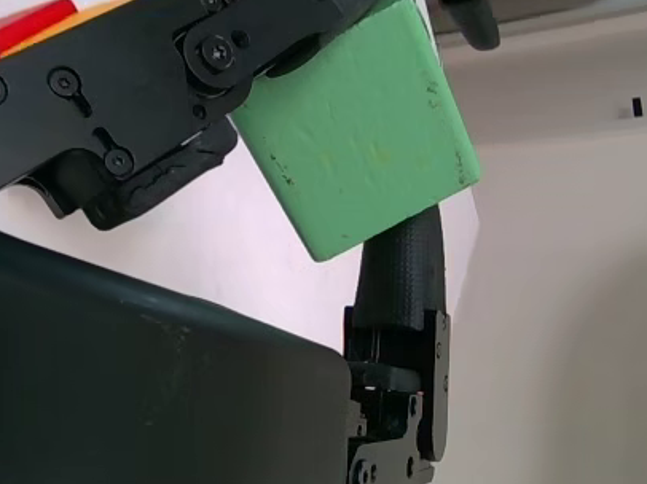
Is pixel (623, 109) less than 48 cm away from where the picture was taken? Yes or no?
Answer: No
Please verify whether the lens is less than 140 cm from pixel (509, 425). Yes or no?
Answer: Yes
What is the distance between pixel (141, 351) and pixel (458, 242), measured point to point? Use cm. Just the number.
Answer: 82.2
